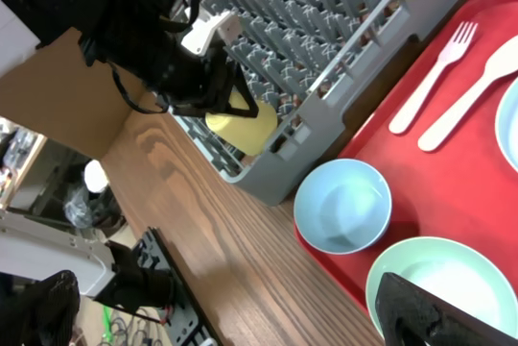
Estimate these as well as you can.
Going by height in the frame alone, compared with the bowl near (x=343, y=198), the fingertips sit lower.
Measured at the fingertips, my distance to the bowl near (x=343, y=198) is 14.2 in.
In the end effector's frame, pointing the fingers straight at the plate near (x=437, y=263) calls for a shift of 8.7 in to the right and 6.0 in down.
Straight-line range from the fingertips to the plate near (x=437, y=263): 12.8 in.
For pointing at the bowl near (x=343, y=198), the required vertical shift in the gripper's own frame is down.
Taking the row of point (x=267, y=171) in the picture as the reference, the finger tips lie below it.
